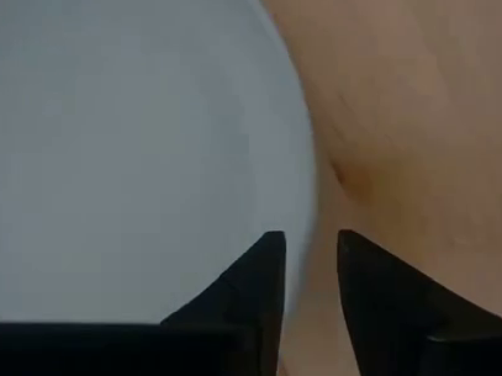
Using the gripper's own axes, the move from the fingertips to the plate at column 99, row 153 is 3.2 in left, 0.5 in up and 2.1 in forward.
